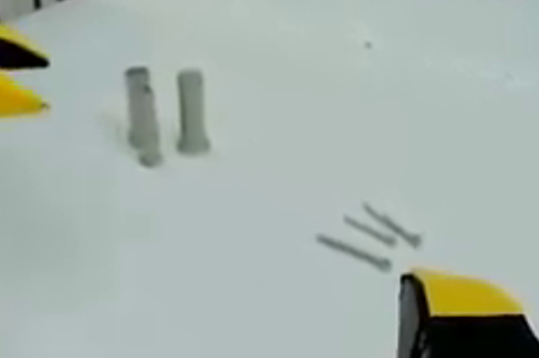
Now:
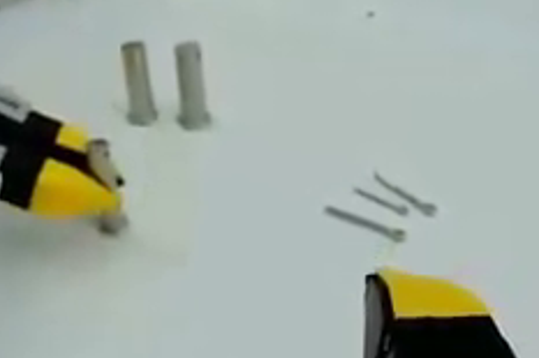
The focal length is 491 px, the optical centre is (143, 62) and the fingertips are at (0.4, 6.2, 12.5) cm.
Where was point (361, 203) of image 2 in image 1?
[351, 233]
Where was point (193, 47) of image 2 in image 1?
[195, 74]
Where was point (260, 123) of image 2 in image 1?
[256, 149]
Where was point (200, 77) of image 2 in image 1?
[200, 104]
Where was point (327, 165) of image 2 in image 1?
[319, 193]
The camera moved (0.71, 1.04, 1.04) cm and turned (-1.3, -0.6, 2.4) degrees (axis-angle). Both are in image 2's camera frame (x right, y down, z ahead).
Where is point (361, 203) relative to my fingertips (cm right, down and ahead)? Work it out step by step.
In image 1: (351, 233)
Lens distortion: too large to triangulate
Depth ≈ 27.0 cm
Right of the camera ≈ 13.3 cm
Down from the camera ≈ 8.6 cm
From the fingertips = (right, down, depth) - fingertips = (13.3, 8.6, 27.0) - (0.4, 6.2, 12.5) = (12.9, 2.4, 14.5) cm
Between the fingers? no
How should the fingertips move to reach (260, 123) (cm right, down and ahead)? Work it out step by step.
In image 1: (256, 149)
Lens distortion: too large to triangulate
Depth ≈ 36.6 cm
Right of the camera ≈ 8.9 cm
Down from the camera ≈ 4.7 cm
From the fingertips = (right, down, depth) - fingertips = (8.9, 4.7, 36.6) - (0.4, 6.2, 12.5) = (8.5, -1.5, 24.1) cm
Between the fingers? no
